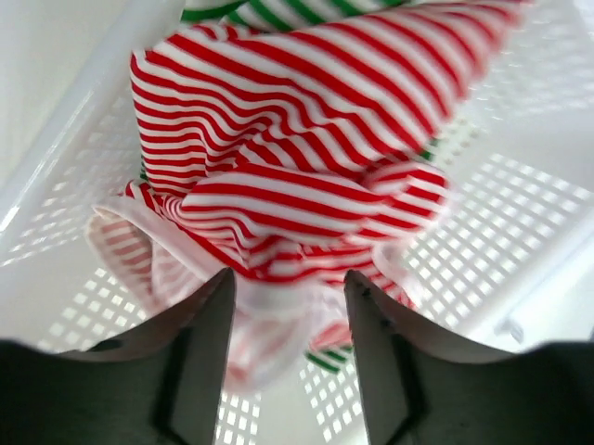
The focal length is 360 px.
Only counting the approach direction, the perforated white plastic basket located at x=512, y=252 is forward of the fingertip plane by 5.8 cm.
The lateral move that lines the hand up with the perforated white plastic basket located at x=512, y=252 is 14.2 cm right.
